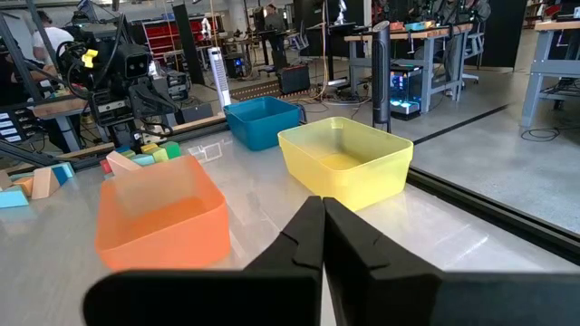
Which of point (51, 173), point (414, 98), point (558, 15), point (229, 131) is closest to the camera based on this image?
point (51, 173)

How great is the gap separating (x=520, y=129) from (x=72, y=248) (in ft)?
10.79

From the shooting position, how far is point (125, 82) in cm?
50.2

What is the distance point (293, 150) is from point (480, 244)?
0.850 ft

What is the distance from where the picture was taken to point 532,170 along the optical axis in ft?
6.50

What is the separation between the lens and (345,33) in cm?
361.3

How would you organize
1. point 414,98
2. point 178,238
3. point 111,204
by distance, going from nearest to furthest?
point 178,238, point 111,204, point 414,98

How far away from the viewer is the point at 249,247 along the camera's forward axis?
33.6 cm

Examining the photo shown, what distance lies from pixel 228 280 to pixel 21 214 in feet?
2.05

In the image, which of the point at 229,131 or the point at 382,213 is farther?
the point at 229,131

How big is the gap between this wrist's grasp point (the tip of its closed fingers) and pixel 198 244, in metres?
0.23

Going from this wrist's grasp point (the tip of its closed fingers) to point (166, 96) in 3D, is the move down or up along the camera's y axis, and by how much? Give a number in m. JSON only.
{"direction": "up", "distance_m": 0.140}

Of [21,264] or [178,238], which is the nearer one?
[178,238]

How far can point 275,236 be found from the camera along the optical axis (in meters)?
0.35

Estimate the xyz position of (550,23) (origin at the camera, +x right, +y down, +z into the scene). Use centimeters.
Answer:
(200.4, -108.9, 224.8)

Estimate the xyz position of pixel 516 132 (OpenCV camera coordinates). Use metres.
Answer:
(1.987, -0.280, 2.563)

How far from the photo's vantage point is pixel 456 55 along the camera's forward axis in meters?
3.68

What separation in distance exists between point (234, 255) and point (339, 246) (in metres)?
0.27

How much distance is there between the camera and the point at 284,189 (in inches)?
17.47

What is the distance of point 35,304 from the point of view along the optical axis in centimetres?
29.6

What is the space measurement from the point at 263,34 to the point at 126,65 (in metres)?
3.33

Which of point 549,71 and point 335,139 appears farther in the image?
point 549,71

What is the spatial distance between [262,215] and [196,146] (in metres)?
0.35

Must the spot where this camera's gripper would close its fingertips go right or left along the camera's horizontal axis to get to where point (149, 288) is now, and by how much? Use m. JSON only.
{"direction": "left", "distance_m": 0.027}

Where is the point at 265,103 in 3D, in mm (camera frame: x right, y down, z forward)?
(-67, -162, 786)

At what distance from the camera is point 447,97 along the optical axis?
3807 millimetres

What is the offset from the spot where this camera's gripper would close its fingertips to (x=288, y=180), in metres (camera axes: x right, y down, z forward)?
(-0.013, 0.007, 0.360)
